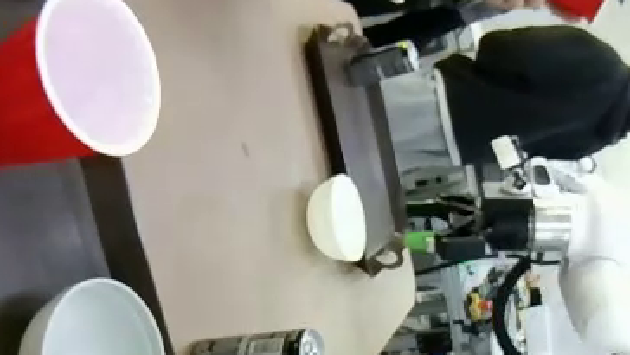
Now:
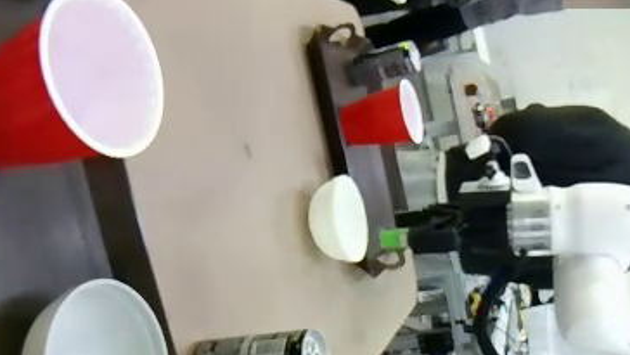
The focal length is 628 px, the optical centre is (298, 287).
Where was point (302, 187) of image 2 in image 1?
[300, 187]
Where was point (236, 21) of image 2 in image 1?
[234, 20]
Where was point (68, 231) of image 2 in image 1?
[65, 229]
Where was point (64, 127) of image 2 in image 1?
[61, 125]
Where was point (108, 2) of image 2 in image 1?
[105, 1]
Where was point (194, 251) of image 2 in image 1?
[192, 251]
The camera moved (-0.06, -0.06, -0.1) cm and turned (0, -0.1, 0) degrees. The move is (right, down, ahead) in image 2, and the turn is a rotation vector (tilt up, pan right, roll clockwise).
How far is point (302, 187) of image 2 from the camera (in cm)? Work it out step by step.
Same point in image 1: (300, 187)
Lens distortion: small
Without the rotation = (300, 187) rotated by (0, 0.1, 0) degrees = (301, 187)
Parallax in x = 301 - 302 = -1 px, too small to triangulate
Estimated depth ≈ 81.2 cm
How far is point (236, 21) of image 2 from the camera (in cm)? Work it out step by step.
Same point in image 1: (234, 20)
Lens distortion: too large to triangulate
Estimated depth ≈ 71.1 cm
